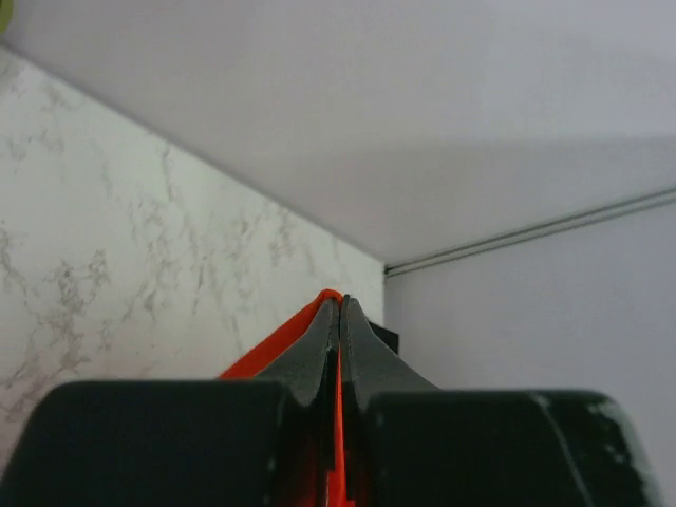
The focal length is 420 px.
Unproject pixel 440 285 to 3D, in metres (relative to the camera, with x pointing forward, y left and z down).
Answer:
(1.044, -0.244, 0.077)

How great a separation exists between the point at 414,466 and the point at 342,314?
0.303ft

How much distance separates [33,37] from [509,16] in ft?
1.937

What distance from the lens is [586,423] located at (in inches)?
1.27

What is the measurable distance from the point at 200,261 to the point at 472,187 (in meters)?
0.519

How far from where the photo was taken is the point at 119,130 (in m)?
0.625

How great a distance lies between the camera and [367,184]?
0.797m

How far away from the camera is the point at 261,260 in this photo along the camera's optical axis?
78.3 cm

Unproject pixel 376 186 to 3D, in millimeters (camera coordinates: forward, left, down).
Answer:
(804, -63, -133)

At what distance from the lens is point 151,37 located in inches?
20.27

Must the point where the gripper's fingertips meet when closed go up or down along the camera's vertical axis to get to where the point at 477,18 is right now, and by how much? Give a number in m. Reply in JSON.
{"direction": "up", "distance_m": 0.299}

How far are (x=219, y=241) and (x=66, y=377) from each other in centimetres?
30.8

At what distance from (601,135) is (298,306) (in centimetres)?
61.0

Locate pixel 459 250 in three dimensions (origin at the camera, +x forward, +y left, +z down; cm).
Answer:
(102.8, -28.8, -1.1)

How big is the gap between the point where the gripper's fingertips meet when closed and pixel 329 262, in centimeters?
79.4

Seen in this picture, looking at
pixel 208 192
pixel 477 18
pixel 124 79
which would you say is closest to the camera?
pixel 477 18

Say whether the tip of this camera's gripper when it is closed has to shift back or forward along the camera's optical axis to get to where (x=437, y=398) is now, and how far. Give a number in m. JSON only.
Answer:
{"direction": "back", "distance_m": 0.116}

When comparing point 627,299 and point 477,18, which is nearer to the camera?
point 477,18

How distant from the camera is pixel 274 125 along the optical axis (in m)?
0.655

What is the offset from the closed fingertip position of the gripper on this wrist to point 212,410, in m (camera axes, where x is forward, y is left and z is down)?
(-0.116, 0.009, -0.006)

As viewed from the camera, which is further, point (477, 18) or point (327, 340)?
point (477, 18)

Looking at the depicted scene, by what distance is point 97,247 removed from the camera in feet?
1.831

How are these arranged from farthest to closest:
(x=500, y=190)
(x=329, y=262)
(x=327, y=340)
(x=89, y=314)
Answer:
(x=329, y=262), (x=500, y=190), (x=89, y=314), (x=327, y=340)

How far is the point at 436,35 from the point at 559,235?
57.2cm

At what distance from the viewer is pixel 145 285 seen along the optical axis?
59.7cm

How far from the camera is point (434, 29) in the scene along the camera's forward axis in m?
0.498

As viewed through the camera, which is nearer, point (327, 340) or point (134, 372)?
point (327, 340)
